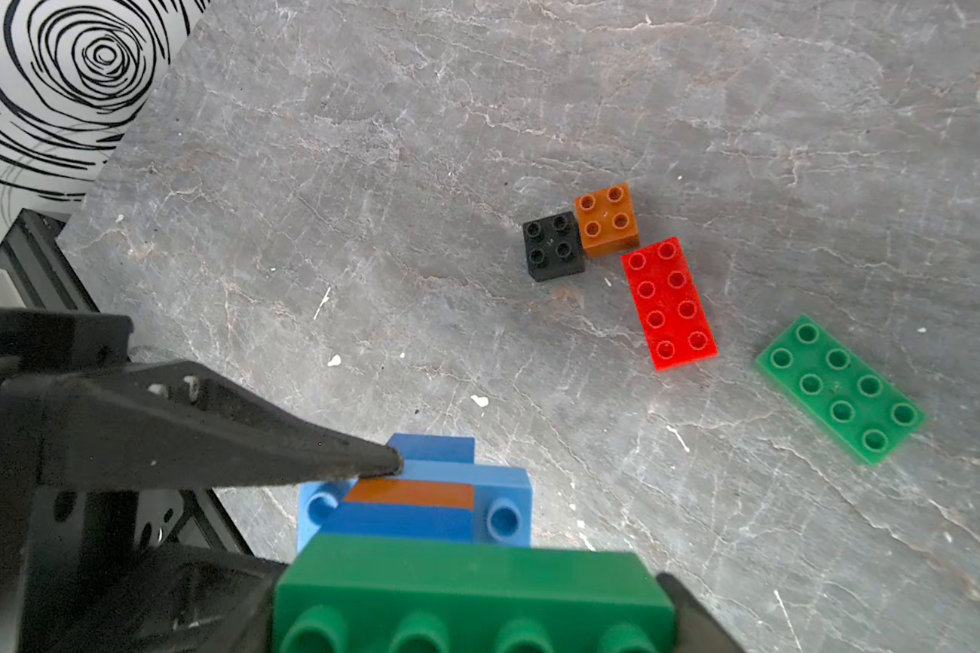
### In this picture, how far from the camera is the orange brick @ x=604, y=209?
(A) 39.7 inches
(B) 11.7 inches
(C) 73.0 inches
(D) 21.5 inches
(B) 11.7 inches

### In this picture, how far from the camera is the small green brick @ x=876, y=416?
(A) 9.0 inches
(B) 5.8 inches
(A) 9.0 inches

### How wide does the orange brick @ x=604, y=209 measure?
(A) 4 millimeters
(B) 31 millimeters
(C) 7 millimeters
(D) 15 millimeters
(B) 31 millimeters

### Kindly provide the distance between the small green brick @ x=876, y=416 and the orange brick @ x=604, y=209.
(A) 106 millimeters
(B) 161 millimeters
(B) 161 millimeters

